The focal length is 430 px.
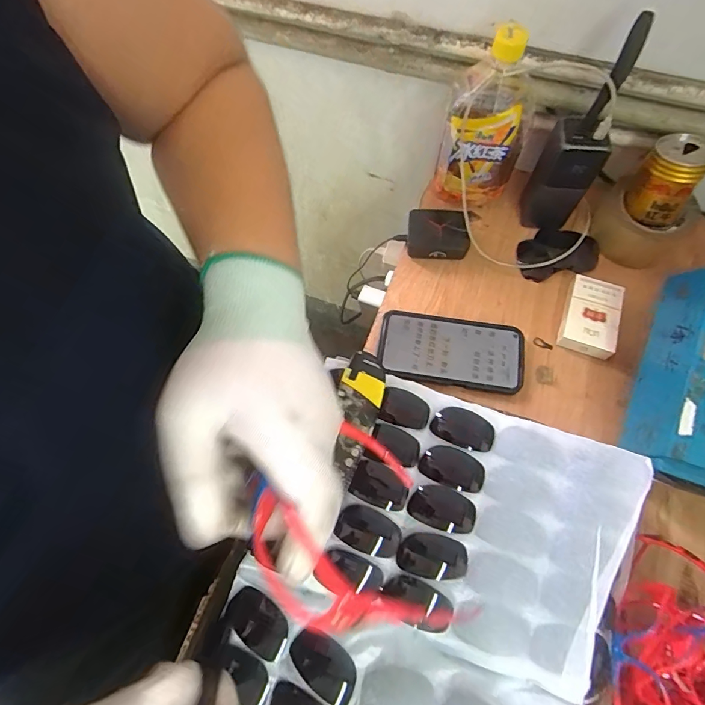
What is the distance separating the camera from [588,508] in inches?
13.57

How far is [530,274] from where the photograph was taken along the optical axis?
1.771 feet

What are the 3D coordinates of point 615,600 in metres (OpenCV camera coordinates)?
(0.204, 0.192, 0.330)

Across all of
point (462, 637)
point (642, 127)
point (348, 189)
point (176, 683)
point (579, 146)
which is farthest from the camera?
point (348, 189)

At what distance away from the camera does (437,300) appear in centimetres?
52.3

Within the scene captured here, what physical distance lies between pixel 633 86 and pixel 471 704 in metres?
0.600

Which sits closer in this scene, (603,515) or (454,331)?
(603,515)

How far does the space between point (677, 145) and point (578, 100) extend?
0.119 meters

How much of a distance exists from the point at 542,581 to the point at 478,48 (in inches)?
21.04

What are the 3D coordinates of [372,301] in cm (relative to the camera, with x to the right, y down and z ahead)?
(3.0, -7.5, 62.5)

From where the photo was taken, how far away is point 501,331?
0.495 m

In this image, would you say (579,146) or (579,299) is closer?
(579,146)

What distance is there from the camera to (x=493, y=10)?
48.7 centimetres

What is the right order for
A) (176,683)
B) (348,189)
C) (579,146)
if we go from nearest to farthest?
(176,683)
(579,146)
(348,189)

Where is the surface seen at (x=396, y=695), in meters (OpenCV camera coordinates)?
(0.032, 0.251, 0.311)

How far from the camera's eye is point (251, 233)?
10.35 inches

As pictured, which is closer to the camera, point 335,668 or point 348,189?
point 335,668

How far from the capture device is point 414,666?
322 mm

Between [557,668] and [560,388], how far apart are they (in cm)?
27.1

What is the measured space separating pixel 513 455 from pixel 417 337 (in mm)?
180

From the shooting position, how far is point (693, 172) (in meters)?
0.448

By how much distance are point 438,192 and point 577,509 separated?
415 mm

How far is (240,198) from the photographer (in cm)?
26.4
